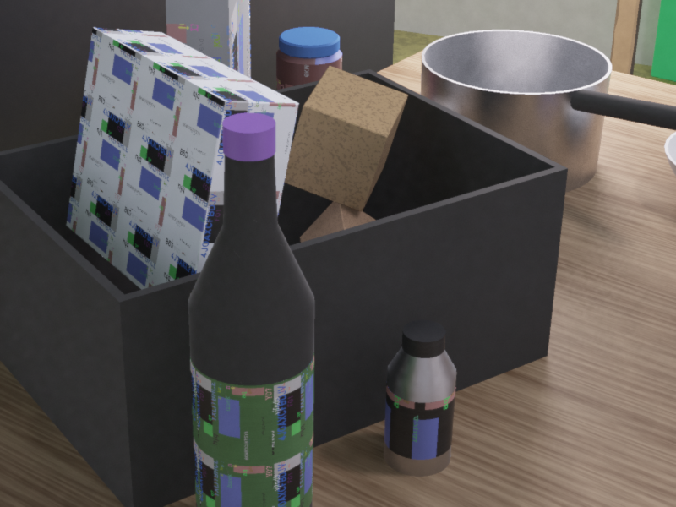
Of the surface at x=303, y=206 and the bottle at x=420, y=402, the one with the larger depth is the surface at x=303, y=206.
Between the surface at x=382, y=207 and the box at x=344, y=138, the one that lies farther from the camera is the surface at x=382, y=207.
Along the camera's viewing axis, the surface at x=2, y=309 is 1.035 m out.
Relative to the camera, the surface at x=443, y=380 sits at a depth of 0.919 m.
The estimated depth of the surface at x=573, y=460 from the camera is 0.970 m.
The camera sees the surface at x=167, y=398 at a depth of 0.877 m.
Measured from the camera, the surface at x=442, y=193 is 1.149 m away.
